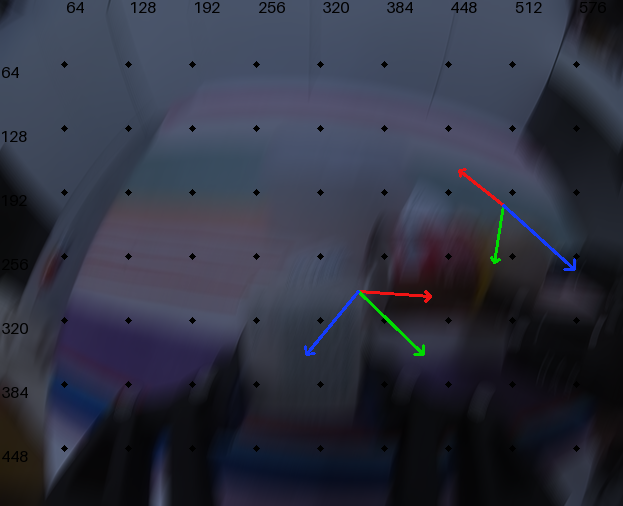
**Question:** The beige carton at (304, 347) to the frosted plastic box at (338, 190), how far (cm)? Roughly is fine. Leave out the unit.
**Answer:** 8

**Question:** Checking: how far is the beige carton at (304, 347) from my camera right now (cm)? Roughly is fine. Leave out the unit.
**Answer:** 8

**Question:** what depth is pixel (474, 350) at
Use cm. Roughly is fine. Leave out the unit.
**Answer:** 15

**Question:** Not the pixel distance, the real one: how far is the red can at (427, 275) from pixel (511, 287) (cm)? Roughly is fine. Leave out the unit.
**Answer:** 7

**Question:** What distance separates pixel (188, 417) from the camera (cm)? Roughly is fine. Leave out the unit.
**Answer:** 6

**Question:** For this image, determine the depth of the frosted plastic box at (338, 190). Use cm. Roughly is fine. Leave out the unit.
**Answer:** 13

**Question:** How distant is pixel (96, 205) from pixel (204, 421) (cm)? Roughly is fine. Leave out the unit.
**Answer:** 118

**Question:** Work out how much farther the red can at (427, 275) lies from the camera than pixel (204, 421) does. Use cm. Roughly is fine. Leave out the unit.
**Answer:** 6

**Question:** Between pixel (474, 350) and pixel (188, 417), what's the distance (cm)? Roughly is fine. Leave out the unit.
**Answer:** 18

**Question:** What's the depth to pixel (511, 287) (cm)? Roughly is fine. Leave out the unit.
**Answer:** 13

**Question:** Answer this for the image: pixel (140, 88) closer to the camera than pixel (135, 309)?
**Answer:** no

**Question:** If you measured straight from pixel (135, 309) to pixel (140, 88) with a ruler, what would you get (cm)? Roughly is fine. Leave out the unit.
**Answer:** 138

